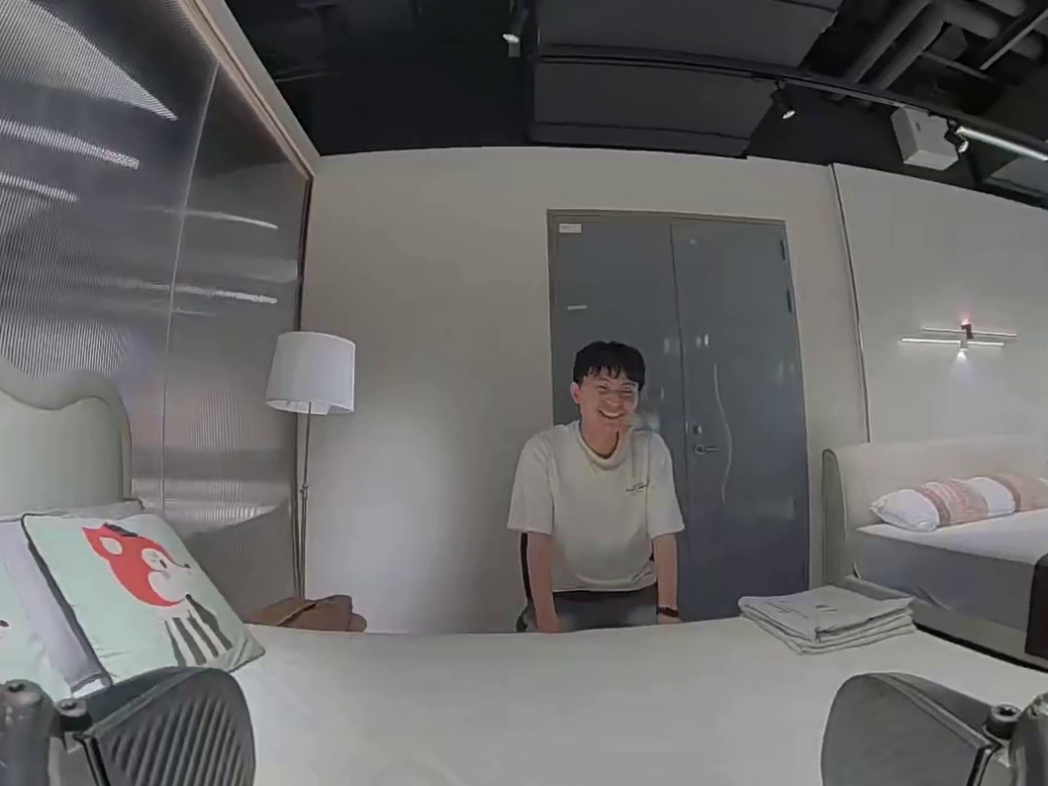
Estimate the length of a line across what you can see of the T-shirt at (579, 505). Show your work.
True size ≈ 45.6 cm
Endpoints: (510, 507), (678, 504)
Size in pixels = √((678 - 510)² + (507 - 504)²) = 168 px
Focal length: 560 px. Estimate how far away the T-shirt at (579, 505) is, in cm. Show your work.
Distance from the camera = focal length · true size / size in pixels = 560 · 45.6 / 168 = 152.0 cm
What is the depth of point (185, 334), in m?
1.735
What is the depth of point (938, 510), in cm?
235.8
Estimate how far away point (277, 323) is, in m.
2.578
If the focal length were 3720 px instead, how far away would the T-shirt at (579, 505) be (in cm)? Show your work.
Distance from the camera = focal length · true size / size in pixels = 3720 · 45.6 / 168 = 1009.7 cm
